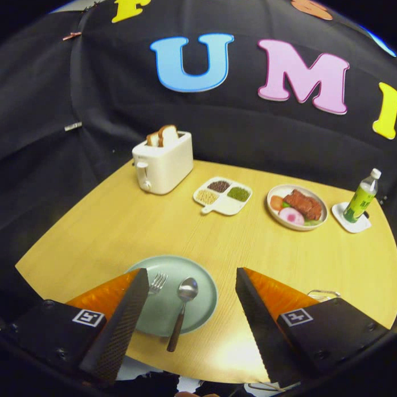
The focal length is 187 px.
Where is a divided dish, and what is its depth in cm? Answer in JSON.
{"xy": [223, 195], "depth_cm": 58.2}
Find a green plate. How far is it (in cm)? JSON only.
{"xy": [203, 280], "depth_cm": 34.6}
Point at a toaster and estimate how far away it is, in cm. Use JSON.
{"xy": [163, 161], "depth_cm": 53.1}
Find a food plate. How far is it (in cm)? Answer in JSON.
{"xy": [297, 207], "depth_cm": 50.8}
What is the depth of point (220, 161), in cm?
81.8
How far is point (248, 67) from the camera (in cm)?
49.7
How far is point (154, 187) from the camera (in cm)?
59.4
